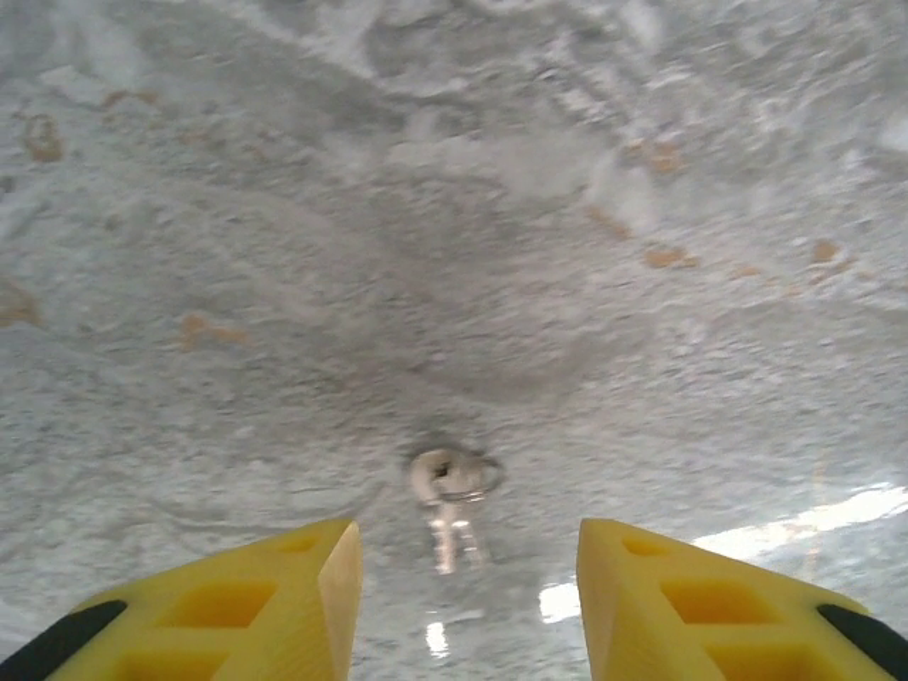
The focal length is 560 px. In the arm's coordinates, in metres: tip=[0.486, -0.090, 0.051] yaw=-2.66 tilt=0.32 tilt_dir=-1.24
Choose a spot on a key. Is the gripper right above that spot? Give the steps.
Key: pixel (451, 529)
Going straight down, the gripper lands at: (455, 476)
Offset right in the picture ≈ -0.001 m
Offset up in the picture ≈ -0.013 m
Picture right, in the arm's axes = (cos(yaw), sin(yaw)) = (cos(-2.66), sin(-2.66)) = (-0.886, -0.463)
Picture up, in the arm's axes = (-sin(yaw), cos(yaw)) = (0.463, -0.886)
Move = offset right * picture right + offset up * picture up = -0.001 * (-0.886, -0.463) + (-0.013) * (0.463, -0.886) = (-0.005, 0.012) m
Target = tip + move = (0.486, -0.090) + (-0.005, 0.012) = (0.481, -0.078) m
Length of the move = sqrt((-0.005)^2 + 0.012^2) = 0.013 m
Lined up (within 0.02 m)? 0.013 < 0.02, so yes
